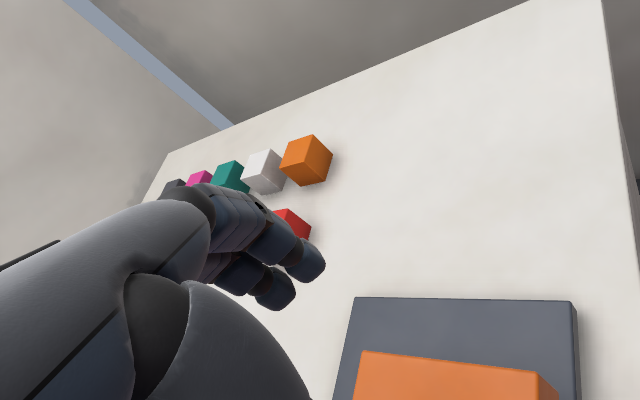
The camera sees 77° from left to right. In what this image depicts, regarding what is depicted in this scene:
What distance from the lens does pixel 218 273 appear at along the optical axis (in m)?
0.152

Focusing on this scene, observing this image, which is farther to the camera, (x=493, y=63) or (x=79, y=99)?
(x=79, y=99)

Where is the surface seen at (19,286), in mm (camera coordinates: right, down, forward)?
(-42, 12, 56)

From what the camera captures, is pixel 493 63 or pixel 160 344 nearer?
pixel 160 344

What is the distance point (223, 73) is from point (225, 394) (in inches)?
44.18

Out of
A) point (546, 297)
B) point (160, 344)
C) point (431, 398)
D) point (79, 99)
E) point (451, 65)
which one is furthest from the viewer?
point (79, 99)

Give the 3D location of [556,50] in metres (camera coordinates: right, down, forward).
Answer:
(0.230, -0.146, 0.389)

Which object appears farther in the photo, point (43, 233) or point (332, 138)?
point (43, 233)

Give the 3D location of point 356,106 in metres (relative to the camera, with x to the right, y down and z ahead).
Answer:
(0.051, -0.131, 0.559)

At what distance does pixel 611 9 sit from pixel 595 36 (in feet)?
1.514

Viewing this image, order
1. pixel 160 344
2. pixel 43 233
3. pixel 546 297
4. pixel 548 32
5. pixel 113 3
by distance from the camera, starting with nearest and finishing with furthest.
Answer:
pixel 160 344 → pixel 546 297 → pixel 548 32 → pixel 43 233 → pixel 113 3

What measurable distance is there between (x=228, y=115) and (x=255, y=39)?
13.29 inches

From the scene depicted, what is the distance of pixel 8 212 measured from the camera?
2.504 feet

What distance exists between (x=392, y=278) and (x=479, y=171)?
0.419ft

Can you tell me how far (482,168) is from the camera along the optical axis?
37.0 centimetres

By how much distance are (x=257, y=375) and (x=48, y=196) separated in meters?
0.923

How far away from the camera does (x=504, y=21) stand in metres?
0.460

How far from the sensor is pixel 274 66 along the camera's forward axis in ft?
3.359

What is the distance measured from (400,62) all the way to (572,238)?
1.136 ft

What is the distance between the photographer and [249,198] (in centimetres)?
15.1

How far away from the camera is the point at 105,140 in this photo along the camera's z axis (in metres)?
0.918

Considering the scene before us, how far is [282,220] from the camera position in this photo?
0.168 metres

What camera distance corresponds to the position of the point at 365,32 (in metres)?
0.870
